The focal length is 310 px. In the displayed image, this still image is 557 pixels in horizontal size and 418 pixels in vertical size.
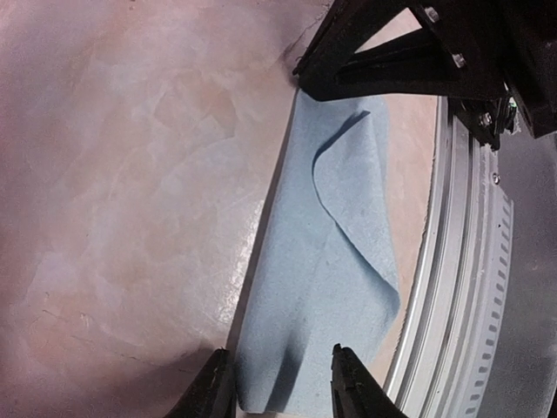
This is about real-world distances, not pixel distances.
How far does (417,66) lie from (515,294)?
234mm

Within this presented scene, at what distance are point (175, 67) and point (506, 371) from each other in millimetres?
330

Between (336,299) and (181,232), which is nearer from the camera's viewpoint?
(181,232)

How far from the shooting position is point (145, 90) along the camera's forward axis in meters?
0.09

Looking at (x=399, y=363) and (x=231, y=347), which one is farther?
(x=399, y=363)

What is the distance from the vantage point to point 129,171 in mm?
89

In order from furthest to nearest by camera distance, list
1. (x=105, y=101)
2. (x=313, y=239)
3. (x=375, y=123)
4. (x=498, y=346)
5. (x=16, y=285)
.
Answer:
(x=498, y=346), (x=375, y=123), (x=313, y=239), (x=105, y=101), (x=16, y=285)

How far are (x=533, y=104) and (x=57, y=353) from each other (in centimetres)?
16.0

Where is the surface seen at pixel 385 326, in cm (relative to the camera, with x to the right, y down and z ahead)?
(4.9, 5.5, 13.2)

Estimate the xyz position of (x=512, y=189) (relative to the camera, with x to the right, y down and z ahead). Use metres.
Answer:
(0.213, -0.018, 0.226)

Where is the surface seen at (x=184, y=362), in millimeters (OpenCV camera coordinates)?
(-31, 50, 89)

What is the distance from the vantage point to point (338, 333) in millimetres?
118

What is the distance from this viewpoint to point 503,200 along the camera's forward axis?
0.21m

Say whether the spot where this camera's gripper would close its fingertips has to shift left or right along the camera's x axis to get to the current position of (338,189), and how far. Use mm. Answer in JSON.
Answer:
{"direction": "right", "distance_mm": 23}

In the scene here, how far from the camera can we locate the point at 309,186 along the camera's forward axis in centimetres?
12.0

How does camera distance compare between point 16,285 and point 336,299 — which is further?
point 336,299

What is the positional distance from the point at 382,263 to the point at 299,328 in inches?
1.98

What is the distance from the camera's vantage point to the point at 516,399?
21.8 cm

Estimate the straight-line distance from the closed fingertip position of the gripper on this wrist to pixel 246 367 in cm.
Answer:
1.4

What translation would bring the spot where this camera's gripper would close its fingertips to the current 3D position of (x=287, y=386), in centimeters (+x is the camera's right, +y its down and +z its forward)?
(0.2, 1.7, 1.0)

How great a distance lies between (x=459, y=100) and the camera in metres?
0.19

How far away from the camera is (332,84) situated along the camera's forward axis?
0.11m

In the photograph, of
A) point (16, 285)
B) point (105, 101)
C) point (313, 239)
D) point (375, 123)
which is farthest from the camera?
point (375, 123)

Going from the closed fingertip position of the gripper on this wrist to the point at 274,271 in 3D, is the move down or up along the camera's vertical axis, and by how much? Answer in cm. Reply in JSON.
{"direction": "up", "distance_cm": 2.9}

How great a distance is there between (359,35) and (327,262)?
0.277 ft

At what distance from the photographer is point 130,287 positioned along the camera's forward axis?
0.09 meters

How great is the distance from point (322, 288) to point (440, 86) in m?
0.09
